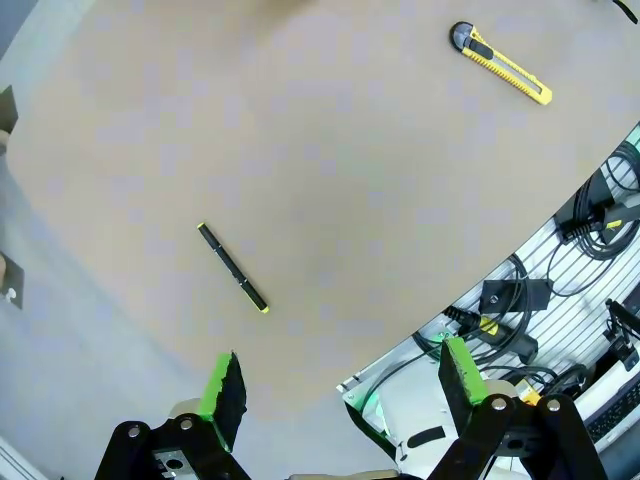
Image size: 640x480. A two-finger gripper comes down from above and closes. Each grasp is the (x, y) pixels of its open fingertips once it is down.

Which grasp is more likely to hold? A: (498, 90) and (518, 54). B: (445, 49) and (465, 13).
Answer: A

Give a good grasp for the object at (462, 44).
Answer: [[481, 79], [504, 43]]

